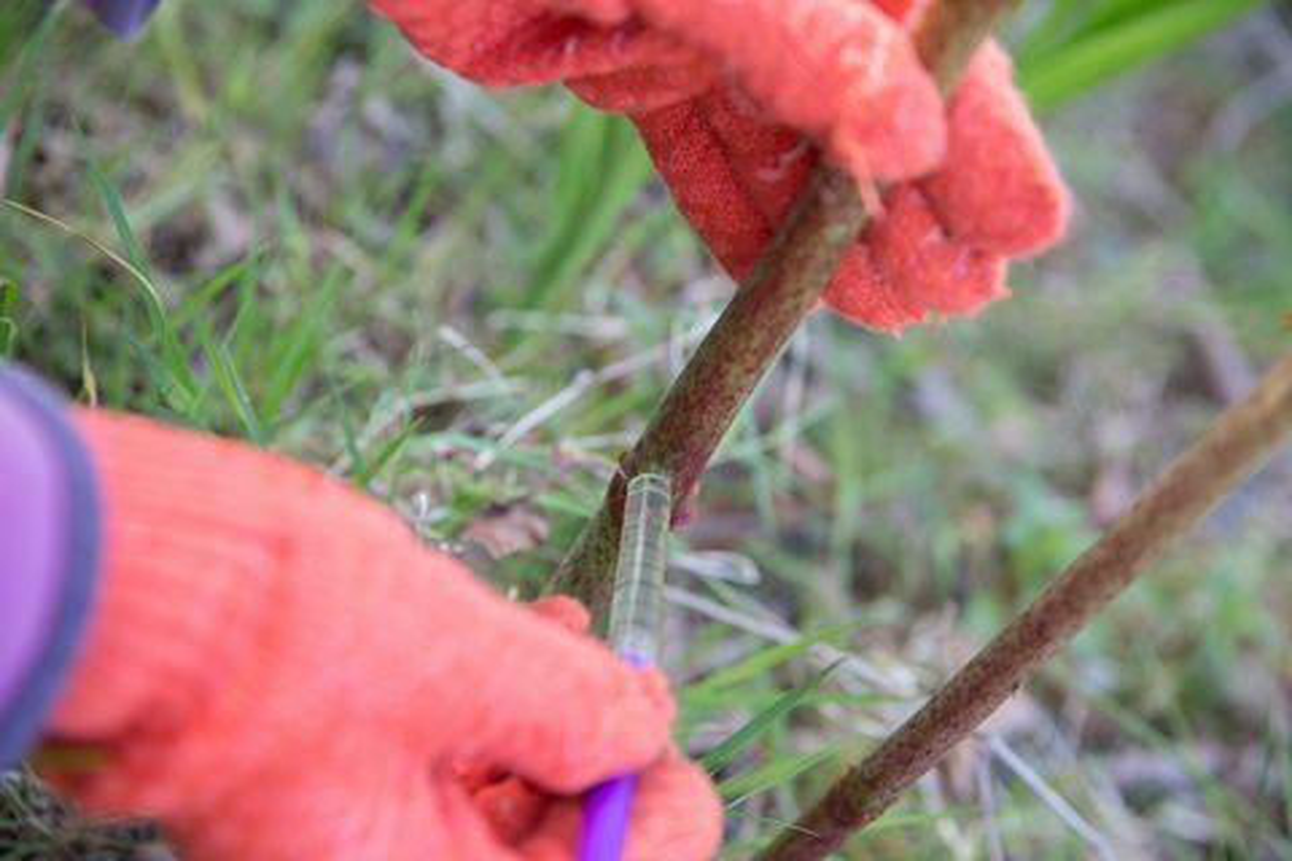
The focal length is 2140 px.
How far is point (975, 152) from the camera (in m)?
0.597
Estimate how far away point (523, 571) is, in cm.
87.3
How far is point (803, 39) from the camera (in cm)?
58.3
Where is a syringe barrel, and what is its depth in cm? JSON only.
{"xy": [641, 569], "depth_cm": 63.1}
